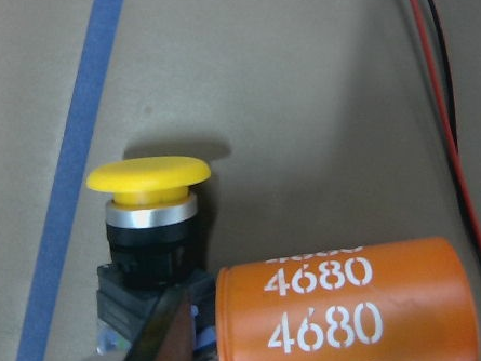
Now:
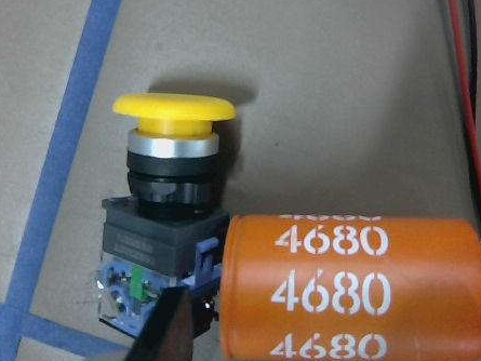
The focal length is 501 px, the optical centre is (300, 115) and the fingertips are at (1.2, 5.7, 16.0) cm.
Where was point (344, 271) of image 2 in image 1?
[334, 306]
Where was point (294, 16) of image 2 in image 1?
[275, 69]
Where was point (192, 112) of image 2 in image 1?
[166, 181]
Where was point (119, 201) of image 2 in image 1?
[110, 269]
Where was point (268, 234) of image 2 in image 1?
[257, 281]
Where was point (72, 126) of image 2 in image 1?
[68, 197]
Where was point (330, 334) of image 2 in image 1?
out of view
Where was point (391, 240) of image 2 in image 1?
[375, 268]
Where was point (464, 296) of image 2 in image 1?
[451, 313]
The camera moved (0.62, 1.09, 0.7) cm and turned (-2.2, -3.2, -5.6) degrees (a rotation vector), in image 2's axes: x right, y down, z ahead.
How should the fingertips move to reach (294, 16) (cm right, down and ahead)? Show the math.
Match in image 1: (275, 69)
Lens distortion: small
Without the rotation = (275, 69) rotated by (2.2, 3.2, 5.6) degrees = (308, 49)
Disparity in y = 49 − 16 = 33 px
Pixels from centre = 49 − 115 = -66 px
Depth = (focal length × move down − pixels from centre × move ahead) ÷ disparity = (501 × 1.09 − (-66) × 0.7) ÷ 33 = (546.09 − (-46.2)) ÷ 33 = 592.29 ÷ 33 = 17.9 cm
Right of the camera = (x − centre x) × depth ÷ focal length = (294 − 300) × 17.9 ÷ 501 = -0.2 cm
Down from the camera = (y − centre y) × depth ÷ focal length = (16 − 115) × 17.9 ÷ 501 = -3.5 cm
Offset = (right, down, depth) − fingertips = (-0.2, -3.5, 17.9) − (1.2, 5.7, 16.0) = (-1.4, -9.2, 1.9) cm
Would closing now pinch that exact spot? no
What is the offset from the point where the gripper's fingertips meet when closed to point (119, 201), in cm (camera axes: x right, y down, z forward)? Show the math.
Match in image 1: (110, 269)
Lens distortion: small
Without the rotation = (110, 269) rotated by (2.2, 3.2, 5.6) degrees = (130, 228)
Disparity in y = 228 − 201 = 27 px
Pixels from centre = 228 − 115 = 113 px
Depth = (focal length × move down − pixels from centre × move ahead) ÷ disparity = (501 × 1.09 − 113 × 0.7) ÷ 27 = (546.09 − 79.1) ÷ 27 = 466.99 ÷ 27 = 17.3 cm
Right of the camera = (x − centre x) × depth ÷ focal length = (119 − 300) × 17.3 ÷ 501 = -6.3 cm
Down from the camera = (y − centre y) × depth ÷ focal length = (201 − 115) × 17.3 ÷ 501 = 3.0 cm
Offset = (right, down, depth) − fingertips = (-6.3, 3.0, 17.3) − (1.2, 5.7, 16.0) = (-7.5, -2.7, 1.3) cm
Would closing now pinch that exact spot? no
